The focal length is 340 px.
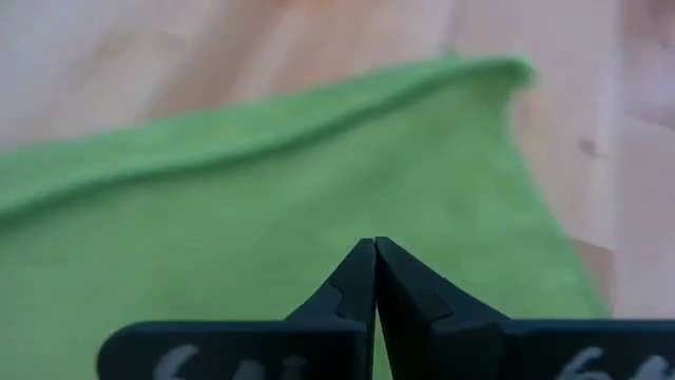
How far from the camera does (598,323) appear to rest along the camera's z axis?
0.035m

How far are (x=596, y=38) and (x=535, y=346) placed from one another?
228 mm

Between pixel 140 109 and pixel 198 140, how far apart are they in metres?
0.037

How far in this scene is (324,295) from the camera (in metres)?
0.068

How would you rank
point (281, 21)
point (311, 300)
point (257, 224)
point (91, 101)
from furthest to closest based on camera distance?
point (281, 21), point (91, 101), point (257, 224), point (311, 300)

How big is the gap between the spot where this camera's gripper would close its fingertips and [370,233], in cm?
3.0

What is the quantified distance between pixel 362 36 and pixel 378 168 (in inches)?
3.32

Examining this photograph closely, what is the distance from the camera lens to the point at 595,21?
0.654 feet

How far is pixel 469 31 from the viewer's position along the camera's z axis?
0.634 ft

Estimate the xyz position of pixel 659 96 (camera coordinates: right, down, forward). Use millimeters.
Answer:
(167, -51, 177)

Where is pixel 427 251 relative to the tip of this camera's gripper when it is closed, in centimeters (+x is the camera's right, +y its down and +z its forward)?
(2.5, 0.4, 2.8)

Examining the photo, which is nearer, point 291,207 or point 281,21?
point 291,207

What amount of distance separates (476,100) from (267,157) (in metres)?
0.108

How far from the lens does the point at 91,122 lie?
16.2cm

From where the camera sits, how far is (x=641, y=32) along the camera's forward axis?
19.6 centimetres

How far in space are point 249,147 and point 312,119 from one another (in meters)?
0.033

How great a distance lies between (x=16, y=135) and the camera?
157 mm

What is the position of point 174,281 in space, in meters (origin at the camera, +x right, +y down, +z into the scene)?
(-0.064, 0.034, 0.131)

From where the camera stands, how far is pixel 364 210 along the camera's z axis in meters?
0.144

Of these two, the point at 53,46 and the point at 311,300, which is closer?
the point at 311,300

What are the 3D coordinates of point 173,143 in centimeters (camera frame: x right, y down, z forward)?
(-7.8, -2.3, 15.7)

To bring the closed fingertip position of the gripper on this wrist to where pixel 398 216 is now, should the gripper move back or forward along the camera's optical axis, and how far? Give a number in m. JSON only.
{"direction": "forward", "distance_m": 0.034}

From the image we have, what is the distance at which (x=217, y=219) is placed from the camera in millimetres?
141

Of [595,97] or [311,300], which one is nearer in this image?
[311,300]

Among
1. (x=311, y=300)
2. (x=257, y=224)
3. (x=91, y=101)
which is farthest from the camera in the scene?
(x=91, y=101)

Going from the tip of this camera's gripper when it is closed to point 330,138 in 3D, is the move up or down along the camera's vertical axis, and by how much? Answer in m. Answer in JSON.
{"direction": "up", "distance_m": 0.045}

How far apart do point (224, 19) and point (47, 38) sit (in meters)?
0.094
